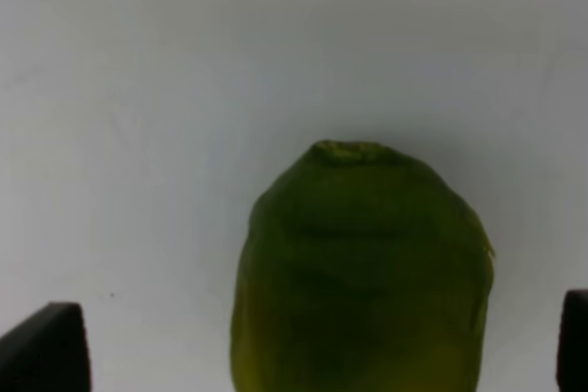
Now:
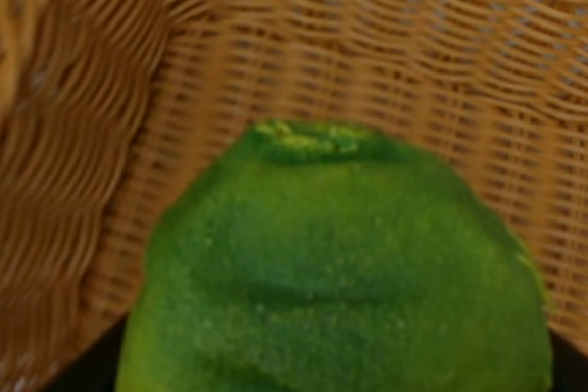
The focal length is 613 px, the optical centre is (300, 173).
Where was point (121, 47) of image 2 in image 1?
out of view
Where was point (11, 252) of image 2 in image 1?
out of view
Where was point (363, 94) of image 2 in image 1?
out of view
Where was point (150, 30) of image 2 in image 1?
out of view
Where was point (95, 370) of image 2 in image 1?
on the gripper
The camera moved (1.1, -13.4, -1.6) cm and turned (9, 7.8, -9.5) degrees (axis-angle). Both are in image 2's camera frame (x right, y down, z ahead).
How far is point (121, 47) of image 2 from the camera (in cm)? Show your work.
In image 1: out of view, so can't triangulate
Depth ~ 19.4 cm
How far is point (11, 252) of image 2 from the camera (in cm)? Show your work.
In image 1: out of view, so can't triangulate
Depth ~ 16.5 cm
